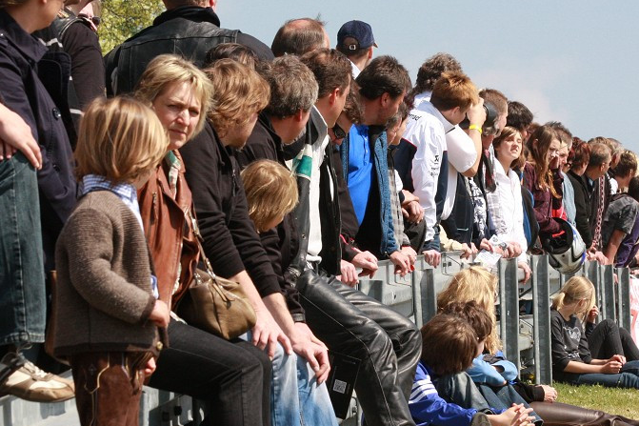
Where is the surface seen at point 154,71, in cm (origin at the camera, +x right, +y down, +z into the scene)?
(-63, -54, 991)

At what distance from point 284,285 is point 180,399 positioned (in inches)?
31.7

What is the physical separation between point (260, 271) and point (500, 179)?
11.4 m

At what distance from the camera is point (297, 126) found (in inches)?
487

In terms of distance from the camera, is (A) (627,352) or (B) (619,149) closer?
(A) (627,352)

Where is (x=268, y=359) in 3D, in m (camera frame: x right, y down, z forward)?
(-0.20, 0.57, 10.06)

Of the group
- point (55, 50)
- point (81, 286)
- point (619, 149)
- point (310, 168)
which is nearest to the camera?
point (81, 286)

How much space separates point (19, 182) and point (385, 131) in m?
7.15

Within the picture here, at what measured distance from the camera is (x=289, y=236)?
12.0 meters

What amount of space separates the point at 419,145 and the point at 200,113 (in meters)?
8.96

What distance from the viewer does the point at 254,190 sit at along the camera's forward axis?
37.4 ft

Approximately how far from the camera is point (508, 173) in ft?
74.6

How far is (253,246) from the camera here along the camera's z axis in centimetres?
1091

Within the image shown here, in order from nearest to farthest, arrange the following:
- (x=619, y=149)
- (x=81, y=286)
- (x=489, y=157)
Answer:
1. (x=81, y=286)
2. (x=489, y=157)
3. (x=619, y=149)

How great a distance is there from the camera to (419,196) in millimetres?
18738

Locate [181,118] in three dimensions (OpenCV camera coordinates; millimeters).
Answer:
(-520, -355, 9778)

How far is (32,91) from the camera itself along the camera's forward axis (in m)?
9.88

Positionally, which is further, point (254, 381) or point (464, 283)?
point (464, 283)

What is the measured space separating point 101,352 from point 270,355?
2.01 m

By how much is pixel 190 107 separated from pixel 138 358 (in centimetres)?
142

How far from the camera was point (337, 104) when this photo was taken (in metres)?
13.9

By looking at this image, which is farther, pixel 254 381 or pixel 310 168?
pixel 310 168

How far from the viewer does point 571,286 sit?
23.7 meters
